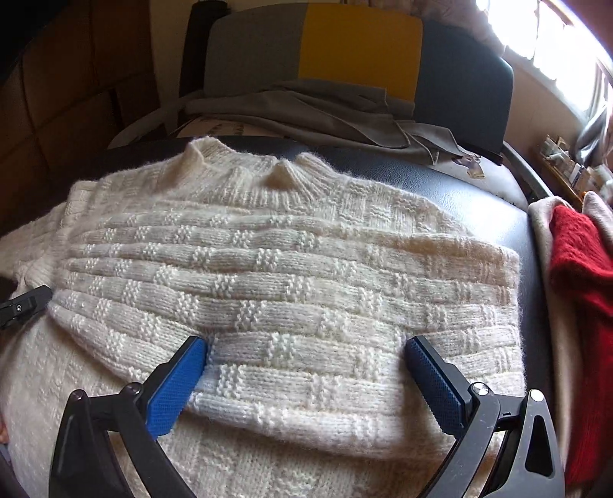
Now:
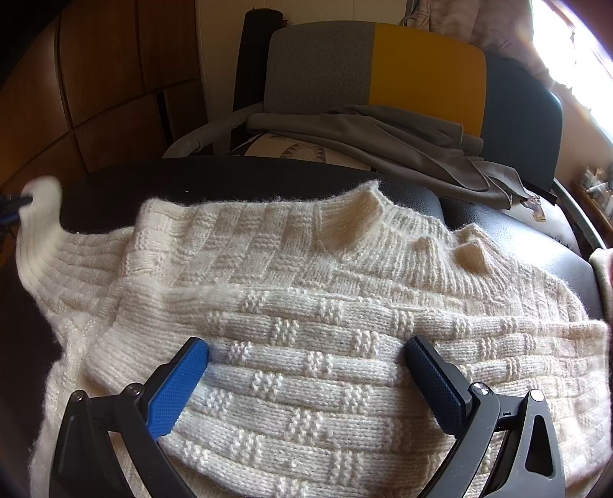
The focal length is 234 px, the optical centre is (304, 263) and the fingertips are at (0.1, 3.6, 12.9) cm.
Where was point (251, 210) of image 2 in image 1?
[130, 174]
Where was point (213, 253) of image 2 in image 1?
[104, 205]
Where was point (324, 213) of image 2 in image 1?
[167, 166]
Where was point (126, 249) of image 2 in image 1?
[61, 217]
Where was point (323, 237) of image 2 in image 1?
[161, 182]
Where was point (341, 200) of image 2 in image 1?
[182, 155]
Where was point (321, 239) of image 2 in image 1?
[159, 184]
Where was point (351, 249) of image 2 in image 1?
[174, 186]
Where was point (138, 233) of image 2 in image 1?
[67, 205]
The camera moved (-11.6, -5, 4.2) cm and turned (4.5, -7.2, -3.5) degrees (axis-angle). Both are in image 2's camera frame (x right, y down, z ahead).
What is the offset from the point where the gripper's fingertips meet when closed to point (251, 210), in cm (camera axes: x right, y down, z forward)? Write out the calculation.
Match in image 1: (130, 174)
Lens distortion: too large to triangulate
Depth by eye ~ 17.3 cm
Right of the camera ~ -4.1 cm
Down from the camera ~ -4.1 cm
Offset = (right, down, depth) - fingertips = (-4.1, -4.1, 17.3) - (0.1, 3.6, 12.9) = (-4.2, -7.7, 4.4) cm
Is that point where the fingertips would close? no
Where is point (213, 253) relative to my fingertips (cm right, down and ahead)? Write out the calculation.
Match in image 1: (104, 205)
Lens distortion: too large to triangulate
Depth by eye ~ 15.3 cm
Right of the camera ~ -6.3 cm
Down from the camera ~ -0.7 cm
Offset = (right, down, depth) - fingertips = (-6.3, -0.7, 15.3) - (0.1, 3.6, 12.9) = (-6.4, -4.3, 2.4) cm
Is that point where the fingertips would close? no
